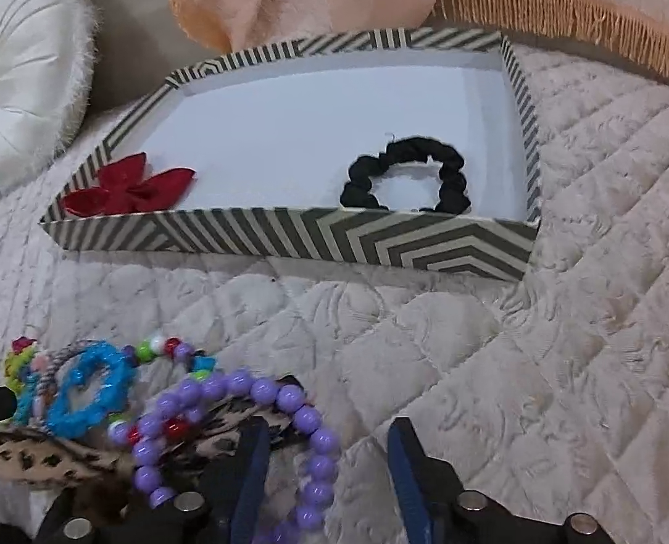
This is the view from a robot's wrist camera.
Check the photo: how much farther is the spot at (142, 150) than the spot at (328, 378) in inches?
6.9 in.
how far between the spot at (142, 150) and the spot at (400, 19)
Measure in inches.
11.0 in.
Can you tell how far the spot at (498, 515) is from the camera in inches?
2.5 in.
Would the spot at (64, 86) be more than 6 in from the camera in this shot?
Yes.
How far away does the spot at (400, 19) sit from the point where this was shot in inches?
12.5 in.
